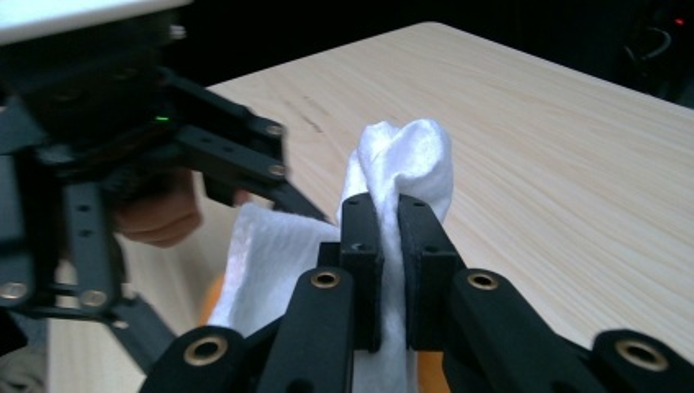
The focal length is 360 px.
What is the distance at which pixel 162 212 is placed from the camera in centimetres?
17.5

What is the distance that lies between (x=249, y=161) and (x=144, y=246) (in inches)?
7.39

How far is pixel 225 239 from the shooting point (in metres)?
0.284

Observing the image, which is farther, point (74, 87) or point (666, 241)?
point (666, 241)

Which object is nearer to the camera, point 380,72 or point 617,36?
point 380,72

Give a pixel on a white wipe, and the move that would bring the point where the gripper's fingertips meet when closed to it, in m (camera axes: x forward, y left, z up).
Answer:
(405, 161), offset (0.014, -0.012, 0.019)

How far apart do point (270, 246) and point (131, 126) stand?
8.8 centimetres

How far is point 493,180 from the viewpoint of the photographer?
0.314 m

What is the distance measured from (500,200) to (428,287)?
0.247 m

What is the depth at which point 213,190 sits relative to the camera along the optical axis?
176mm

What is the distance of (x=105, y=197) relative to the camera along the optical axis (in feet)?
0.448

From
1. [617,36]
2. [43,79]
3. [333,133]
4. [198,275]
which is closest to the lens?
[43,79]

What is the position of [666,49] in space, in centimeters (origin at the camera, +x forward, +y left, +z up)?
(140.5, -127.0, 58.0)

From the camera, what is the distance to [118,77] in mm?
130

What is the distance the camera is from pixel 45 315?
0.374ft

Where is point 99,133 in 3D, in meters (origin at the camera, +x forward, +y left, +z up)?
(0.138, 0.097, 0.025)

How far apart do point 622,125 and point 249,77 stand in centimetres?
45.6

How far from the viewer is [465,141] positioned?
35.9 cm
